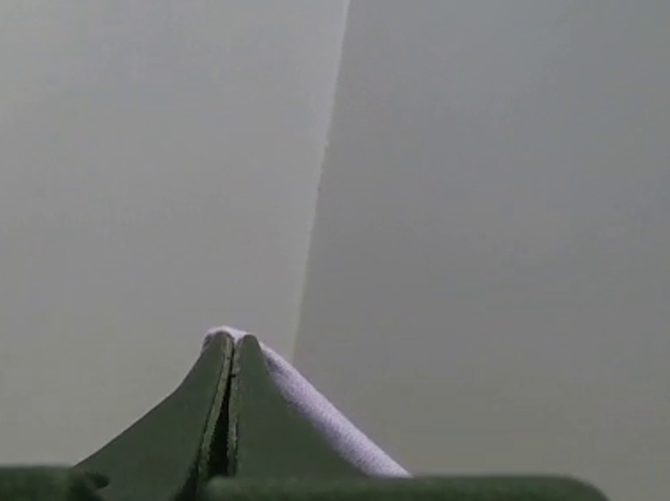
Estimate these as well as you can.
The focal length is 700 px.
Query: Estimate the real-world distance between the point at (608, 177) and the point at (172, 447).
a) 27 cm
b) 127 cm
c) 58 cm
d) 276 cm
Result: c)
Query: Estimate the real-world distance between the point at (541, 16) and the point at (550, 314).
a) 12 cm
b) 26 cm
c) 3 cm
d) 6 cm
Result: b)
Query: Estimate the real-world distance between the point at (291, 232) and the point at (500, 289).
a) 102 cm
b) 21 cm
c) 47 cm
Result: b)
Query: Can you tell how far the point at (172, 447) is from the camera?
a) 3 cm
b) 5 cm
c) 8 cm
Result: c)
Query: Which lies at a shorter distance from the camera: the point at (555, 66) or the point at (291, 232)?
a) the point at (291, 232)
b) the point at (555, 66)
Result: b)
